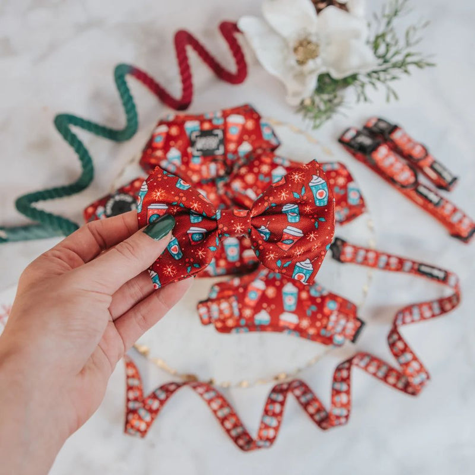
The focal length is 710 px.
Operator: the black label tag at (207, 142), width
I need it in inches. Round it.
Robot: approximately 1 in
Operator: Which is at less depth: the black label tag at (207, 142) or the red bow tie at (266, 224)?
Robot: the red bow tie
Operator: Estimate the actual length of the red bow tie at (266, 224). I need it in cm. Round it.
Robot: approximately 12 cm
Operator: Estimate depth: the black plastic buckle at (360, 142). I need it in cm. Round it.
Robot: approximately 58 cm
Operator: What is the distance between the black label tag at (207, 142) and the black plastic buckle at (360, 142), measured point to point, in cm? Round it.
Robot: approximately 13 cm
